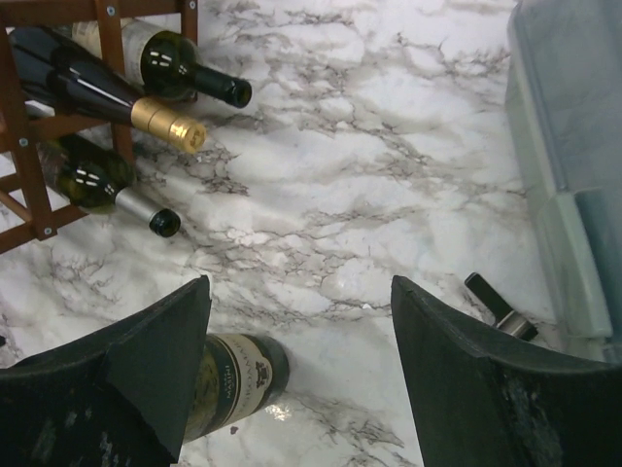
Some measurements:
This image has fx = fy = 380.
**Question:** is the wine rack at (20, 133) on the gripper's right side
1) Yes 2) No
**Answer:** 2) No

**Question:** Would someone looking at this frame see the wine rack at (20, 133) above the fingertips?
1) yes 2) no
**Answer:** 1) yes

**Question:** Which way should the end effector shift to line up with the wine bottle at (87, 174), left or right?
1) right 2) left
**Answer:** 2) left

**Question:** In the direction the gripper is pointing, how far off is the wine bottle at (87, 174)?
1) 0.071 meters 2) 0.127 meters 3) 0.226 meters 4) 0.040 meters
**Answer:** 3) 0.226 meters

